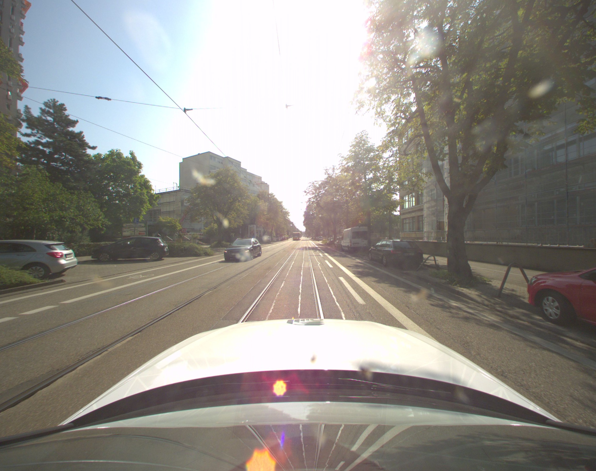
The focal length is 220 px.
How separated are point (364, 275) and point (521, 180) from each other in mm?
19929

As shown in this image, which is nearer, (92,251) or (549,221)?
(549,221)

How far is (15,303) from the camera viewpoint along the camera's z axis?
535cm

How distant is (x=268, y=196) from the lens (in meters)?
62.1

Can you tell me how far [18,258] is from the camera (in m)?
7.84

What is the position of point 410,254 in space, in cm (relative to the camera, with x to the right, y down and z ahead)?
(537, 102, 1103)

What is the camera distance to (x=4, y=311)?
473 centimetres

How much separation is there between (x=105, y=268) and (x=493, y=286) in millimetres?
15902

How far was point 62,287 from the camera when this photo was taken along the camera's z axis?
280 inches

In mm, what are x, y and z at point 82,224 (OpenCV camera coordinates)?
(-15352, -643, 15572)

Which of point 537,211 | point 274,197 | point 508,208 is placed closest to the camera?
point 537,211

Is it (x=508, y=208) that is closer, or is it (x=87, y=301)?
(x=87, y=301)

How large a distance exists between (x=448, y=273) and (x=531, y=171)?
640 inches

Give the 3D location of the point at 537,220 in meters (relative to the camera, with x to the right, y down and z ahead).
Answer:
(18.42, -1.04, 17.45)

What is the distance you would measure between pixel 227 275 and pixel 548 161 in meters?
21.8

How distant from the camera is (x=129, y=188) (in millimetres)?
28502

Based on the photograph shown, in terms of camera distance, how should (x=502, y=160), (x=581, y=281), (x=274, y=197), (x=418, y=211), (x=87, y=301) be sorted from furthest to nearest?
(x=274, y=197) > (x=418, y=211) > (x=502, y=160) > (x=87, y=301) > (x=581, y=281)

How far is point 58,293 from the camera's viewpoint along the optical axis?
6.25 m

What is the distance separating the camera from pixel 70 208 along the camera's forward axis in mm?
14913

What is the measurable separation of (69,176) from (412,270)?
28577 millimetres

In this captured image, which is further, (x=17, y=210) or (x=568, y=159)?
(x=568, y=159)

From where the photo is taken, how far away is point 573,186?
1383 cm

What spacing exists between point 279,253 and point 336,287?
556 inches
